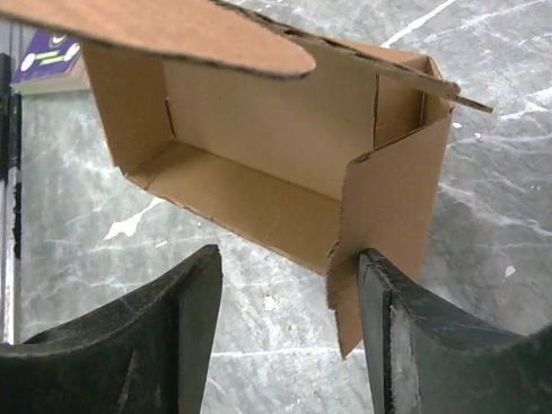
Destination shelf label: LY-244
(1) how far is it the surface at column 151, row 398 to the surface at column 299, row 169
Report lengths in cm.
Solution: 17.7 cm
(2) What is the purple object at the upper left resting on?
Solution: It is resting on the grey, marble-patterned surface.
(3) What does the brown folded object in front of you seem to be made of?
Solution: It seems to be made of cardboard.
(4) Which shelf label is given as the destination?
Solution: The destination shelf label is LY-244.
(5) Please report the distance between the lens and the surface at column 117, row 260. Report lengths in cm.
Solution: 34.5 cm
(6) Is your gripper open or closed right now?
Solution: It is open.
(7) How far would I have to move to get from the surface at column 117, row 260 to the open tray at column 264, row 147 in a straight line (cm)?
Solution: 16.3 cm
